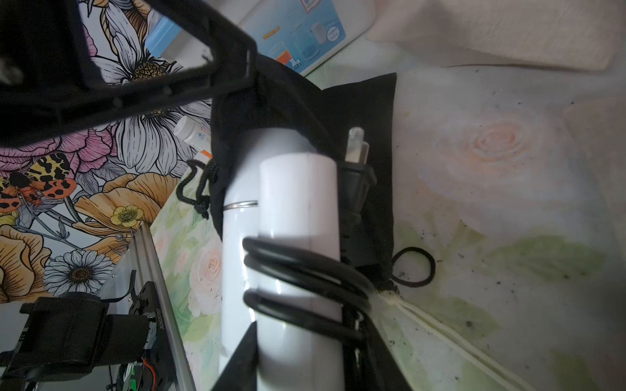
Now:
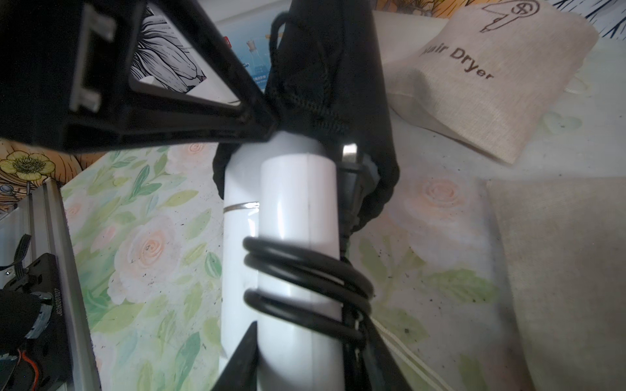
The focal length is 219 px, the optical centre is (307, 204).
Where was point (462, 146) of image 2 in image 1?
[520, 69]
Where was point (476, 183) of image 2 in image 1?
[550, 114]
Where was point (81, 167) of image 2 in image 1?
[160, 207]
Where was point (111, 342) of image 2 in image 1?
[196, 349]
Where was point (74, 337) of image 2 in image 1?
[173, 346]
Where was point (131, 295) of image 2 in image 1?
[204, 308]
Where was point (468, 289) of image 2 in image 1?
[554, 262]
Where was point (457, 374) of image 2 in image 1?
[550, 376]
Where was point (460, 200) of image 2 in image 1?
[527, 144]
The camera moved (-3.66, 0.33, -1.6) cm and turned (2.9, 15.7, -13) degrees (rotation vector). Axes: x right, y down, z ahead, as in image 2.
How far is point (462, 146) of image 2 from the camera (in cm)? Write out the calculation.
Same point in image 1: (520, 69)
Lens distortion: small, but non-square pixels can throw off triangulation
Depth ≈ 25.6 cm
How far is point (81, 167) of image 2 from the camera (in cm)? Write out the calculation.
Same point in image 1: (160, 207)
Lens distortion: small
Corrected for the turn = (160, 207) rotated by (-2.9, -15.7, 13) degrees = (54, 170)
Shift in x = 54 - 81 = -27 px
Pixels from centre = 54 - 307 = -253 px
Depth = (focal length * move right - pixels from centre * move ahead) / shift = (219 * (-3.66) - (-253) * (-1.6)) / (-27) = (-801.54 - 404.8) / (-27) = -1206.34 / (-27) = 44.7 cm
